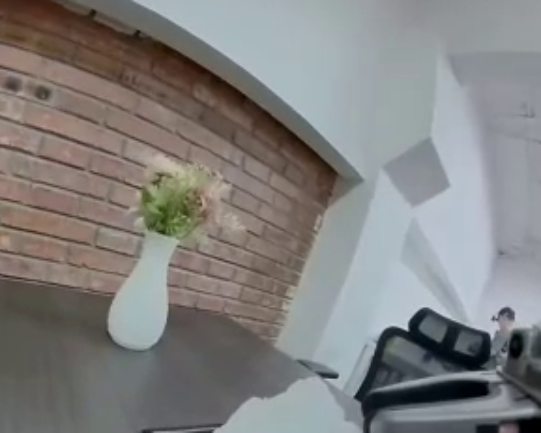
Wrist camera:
| point (233, 75) distance from viewpoint | 78.6 centimetres |
| point (53, 210) observed depth | 54.9 centimetres |
| distance from camera to point (107, 332) | 41.6 centimetres |
| point (79, 370) camera range | 26.5 centimetres |
| point (210, 59) z-depth | 72.8 centimetres |
| point (53, 257) depth estimate | 54.6 centimetres |
